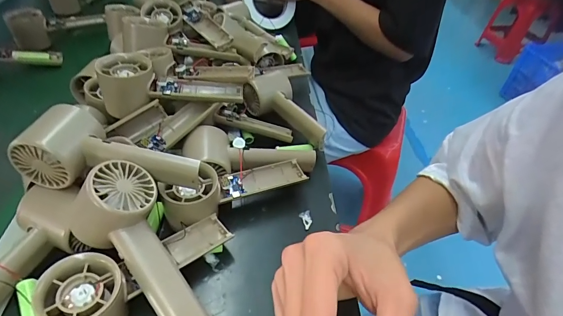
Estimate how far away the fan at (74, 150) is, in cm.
31.5
